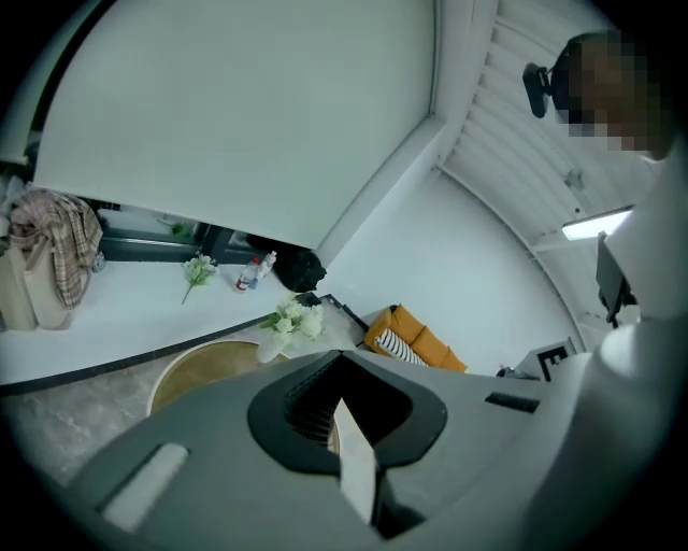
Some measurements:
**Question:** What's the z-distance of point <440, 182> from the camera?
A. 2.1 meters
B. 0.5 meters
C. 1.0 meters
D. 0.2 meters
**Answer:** A

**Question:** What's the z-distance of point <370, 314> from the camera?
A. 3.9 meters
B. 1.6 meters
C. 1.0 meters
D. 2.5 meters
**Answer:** D

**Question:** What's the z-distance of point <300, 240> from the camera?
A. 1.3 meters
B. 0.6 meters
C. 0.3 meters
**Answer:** A

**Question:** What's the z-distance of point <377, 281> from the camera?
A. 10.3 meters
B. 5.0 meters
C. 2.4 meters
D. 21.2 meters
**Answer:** C

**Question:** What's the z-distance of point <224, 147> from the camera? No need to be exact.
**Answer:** 0.4 meters

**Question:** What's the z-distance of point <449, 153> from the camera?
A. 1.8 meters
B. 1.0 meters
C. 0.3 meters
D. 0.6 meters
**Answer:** A

